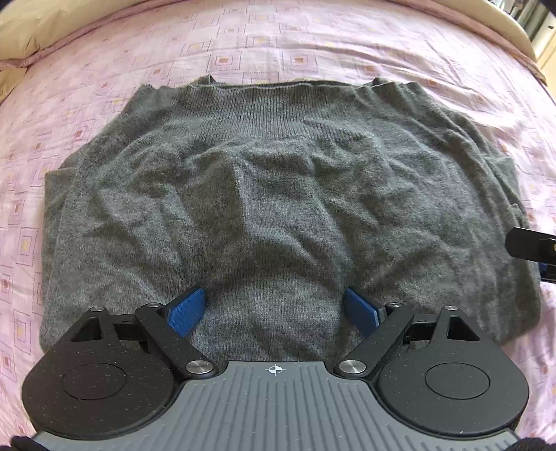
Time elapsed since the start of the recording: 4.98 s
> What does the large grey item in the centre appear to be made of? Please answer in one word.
Fabric
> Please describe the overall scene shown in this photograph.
A dark grey piece of fabric, apparently a folded garment, lies on a pale pink and white patterned cloth. Black and blue gripper parts are visible along the lower edge, and another dark part enters from the right. Some cream-coloured material can be seen at the upper corners.
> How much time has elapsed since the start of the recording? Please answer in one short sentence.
The time elapsed since the start of the recording is 4.98 s.
> Compare the depth of pixel (486, 187) and pixel (430, 59); which is closer to the camera?
Pixel (486, 187)
> Let me know the depth of the point at (278, 45). In mm, please.
About 244 millimeters
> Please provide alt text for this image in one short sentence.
A gripper is positioned in front of a folded dark grey garment on a pale pink patterned cloth.
